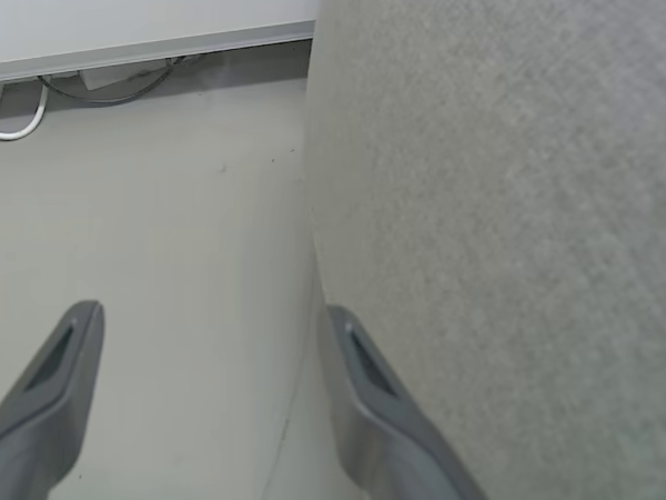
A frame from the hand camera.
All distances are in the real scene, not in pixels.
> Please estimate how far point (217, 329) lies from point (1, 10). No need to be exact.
Approx. 0.38 m
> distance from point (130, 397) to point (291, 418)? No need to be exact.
Approx. 0.12 m
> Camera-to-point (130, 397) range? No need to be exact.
Approx. 0.39 m
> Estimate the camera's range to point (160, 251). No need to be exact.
Approx. 0.48 m
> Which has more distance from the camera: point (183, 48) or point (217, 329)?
Point (183, 48)
